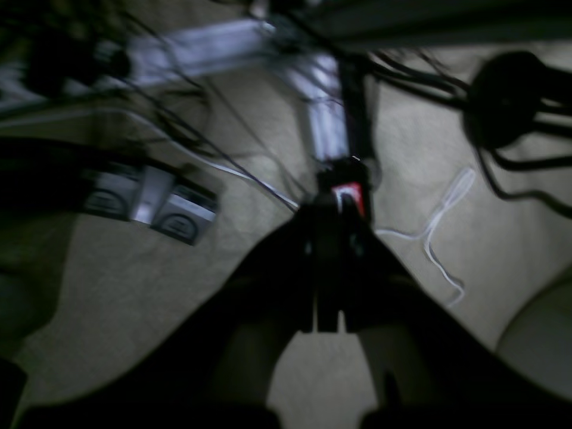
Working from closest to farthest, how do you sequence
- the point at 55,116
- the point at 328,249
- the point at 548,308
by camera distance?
the point at 328,249 → the point at 55,116 → the point at 548,308

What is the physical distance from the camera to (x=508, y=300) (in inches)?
32.28

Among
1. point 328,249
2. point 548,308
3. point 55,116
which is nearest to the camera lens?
point 328,249

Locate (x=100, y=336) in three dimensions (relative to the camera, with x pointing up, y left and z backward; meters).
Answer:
(-0.227, 0.340, -0.638)

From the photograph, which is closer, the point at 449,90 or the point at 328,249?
the point at 328,249

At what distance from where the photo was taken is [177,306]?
641 mm

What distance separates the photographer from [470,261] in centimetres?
74.6

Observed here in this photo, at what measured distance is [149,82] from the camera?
0.491 meters

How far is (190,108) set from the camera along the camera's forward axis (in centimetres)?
52.2

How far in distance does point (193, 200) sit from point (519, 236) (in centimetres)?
74.7

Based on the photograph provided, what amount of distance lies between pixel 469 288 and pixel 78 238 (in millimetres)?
846

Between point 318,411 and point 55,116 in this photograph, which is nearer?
point 55,116

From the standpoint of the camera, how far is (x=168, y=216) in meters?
0.530

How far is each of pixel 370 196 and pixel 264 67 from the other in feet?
0.980

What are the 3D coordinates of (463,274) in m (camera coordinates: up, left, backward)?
(-0.150, -0.444, -0.759)

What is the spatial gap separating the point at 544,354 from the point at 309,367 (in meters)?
0.565

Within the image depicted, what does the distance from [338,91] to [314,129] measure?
0.235 ft

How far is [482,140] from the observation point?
62.2 cm

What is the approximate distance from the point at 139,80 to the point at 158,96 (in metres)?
0.031

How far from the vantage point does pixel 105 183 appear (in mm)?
505

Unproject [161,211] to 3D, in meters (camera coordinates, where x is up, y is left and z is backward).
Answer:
(0.005, 0.189, -0.526)

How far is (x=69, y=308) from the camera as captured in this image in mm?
606

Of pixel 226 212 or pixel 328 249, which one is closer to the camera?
pixel 328 249
